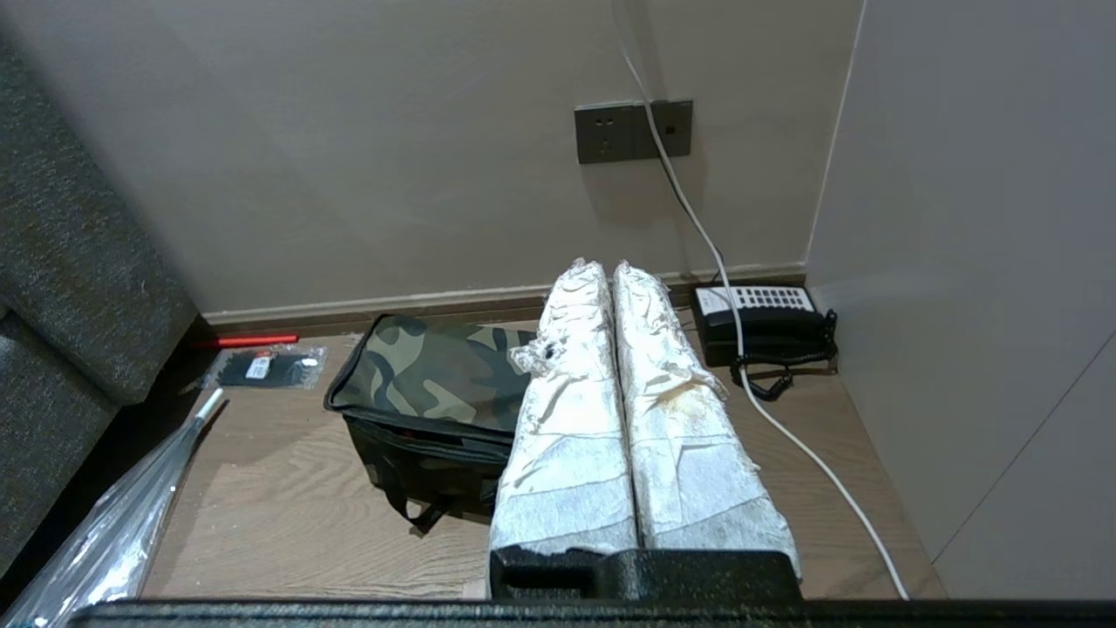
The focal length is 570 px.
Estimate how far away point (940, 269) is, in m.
0.638
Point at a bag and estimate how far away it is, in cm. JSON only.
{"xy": [424, 393], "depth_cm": 76.8}
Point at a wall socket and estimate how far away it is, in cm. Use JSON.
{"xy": [610, 125], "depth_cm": 84.3}
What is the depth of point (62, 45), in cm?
75.6
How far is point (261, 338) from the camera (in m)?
1.118
